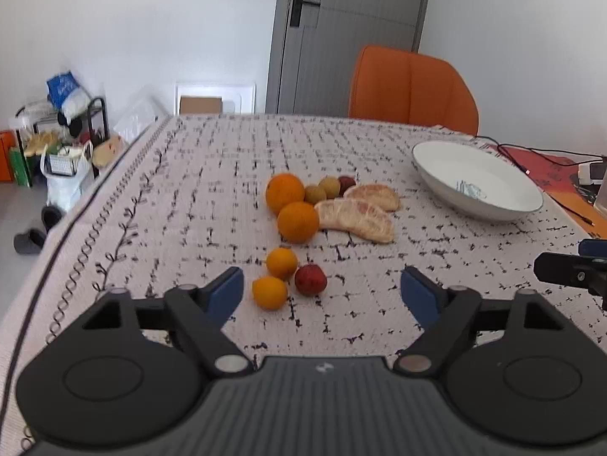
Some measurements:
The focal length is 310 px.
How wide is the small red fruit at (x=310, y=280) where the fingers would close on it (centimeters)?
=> 2.5 centimeters
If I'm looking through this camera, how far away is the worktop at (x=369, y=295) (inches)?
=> 9.5 inches
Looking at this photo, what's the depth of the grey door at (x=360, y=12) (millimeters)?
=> 1580 millimeters
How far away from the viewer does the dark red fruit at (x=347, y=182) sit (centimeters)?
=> 36.5 centimeters
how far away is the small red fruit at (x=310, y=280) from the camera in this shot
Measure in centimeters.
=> 22.5 centimeters
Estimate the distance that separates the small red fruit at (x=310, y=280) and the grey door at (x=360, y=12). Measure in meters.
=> 1.774 meters
